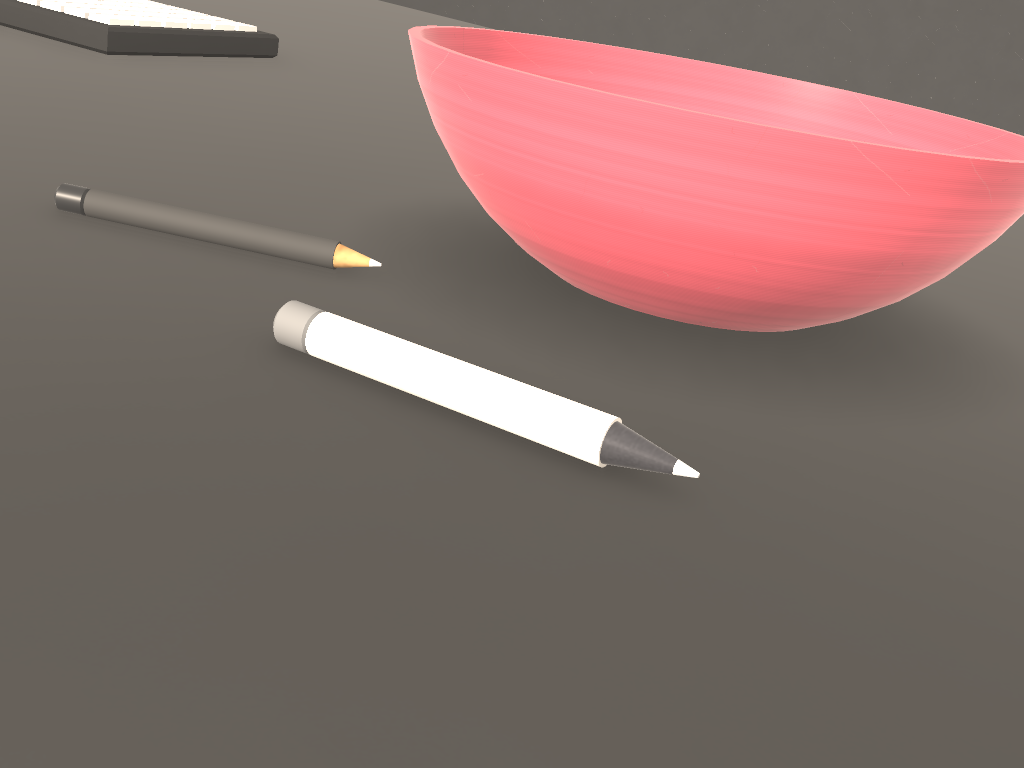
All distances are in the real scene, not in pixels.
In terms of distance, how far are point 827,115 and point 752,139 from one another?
0.17m

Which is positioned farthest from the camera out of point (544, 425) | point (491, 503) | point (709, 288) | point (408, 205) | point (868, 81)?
point (868, 81)

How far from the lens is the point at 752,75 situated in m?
0.40

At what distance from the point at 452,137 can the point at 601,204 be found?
5.2 centimetres

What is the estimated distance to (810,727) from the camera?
0.14 m

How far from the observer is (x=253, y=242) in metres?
0.29

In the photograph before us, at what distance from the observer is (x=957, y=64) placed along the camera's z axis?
2.62 meters

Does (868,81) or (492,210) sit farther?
(868,81)

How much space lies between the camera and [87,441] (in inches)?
7.08

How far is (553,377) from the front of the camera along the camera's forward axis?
0.801 ft

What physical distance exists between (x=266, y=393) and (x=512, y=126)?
9.3 cm

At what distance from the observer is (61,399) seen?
192 mm

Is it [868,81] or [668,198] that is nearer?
[668,198]

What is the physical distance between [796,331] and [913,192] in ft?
0.24

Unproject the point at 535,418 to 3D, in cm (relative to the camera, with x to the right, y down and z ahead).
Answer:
(0.4, 0.6, 20.5)

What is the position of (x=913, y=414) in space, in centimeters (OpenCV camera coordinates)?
(9.4, 0.7, 26.2)

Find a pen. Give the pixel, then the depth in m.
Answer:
(472, 390), 0.210 m

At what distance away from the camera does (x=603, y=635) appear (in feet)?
0.50
